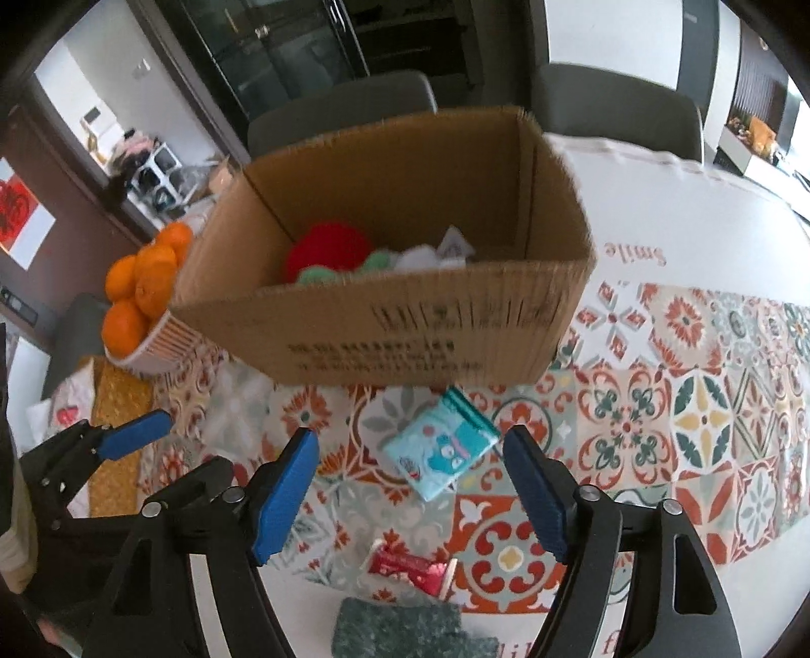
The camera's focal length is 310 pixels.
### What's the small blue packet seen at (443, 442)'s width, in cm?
About 6.8 centimetres

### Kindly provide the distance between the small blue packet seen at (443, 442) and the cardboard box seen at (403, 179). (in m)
About 0.201 metres

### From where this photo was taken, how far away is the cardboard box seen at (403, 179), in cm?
About 22.2 centimetres

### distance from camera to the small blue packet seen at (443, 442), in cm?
About 20.6 centimetres

